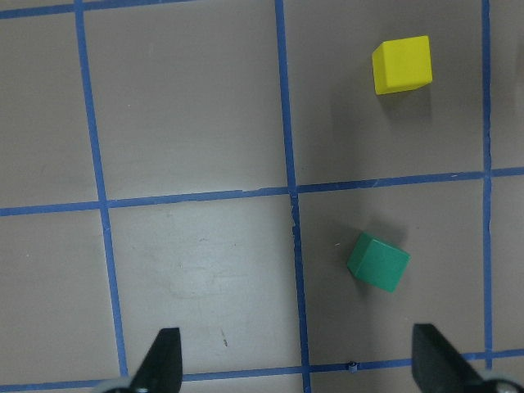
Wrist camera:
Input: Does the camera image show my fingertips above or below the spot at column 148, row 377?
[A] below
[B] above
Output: [B] above
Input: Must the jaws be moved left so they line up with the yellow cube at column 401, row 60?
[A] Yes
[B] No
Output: [B] No
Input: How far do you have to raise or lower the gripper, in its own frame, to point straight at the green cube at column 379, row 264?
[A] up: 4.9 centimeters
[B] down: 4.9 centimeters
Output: [B] down: 4.9 centimeters
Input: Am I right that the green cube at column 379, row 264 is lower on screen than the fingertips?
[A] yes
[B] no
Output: [B] no
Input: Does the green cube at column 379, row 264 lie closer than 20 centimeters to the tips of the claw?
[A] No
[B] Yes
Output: [A] No
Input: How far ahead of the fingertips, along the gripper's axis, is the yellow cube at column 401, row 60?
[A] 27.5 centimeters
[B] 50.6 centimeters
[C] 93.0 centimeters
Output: [A] 27.5 centimeters
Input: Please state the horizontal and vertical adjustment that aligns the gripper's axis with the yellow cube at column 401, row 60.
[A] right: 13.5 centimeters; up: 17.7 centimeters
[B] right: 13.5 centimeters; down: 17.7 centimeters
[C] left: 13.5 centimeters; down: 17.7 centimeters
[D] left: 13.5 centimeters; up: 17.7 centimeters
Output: [A] right: 13.5 centimeters; up: 17.7 centimeters
